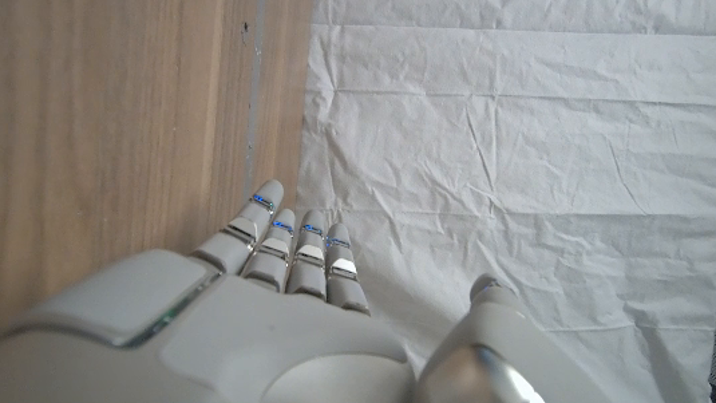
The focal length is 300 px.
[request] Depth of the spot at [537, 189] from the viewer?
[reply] Maybe 0.546 m.
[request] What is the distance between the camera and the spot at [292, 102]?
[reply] Maybe 0.440 m.
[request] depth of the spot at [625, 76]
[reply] I'd estimate 0.564 m.
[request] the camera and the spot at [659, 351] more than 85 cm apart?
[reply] no
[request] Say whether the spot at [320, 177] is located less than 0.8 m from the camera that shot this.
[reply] yes
